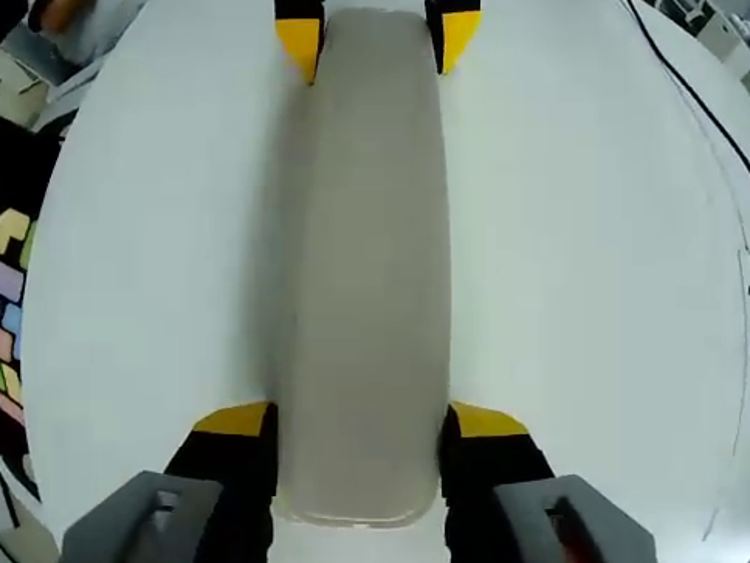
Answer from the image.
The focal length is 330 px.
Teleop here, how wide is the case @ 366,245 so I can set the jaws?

5.0 cm

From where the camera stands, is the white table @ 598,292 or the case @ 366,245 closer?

The case

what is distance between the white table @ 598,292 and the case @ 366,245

12.2 cm

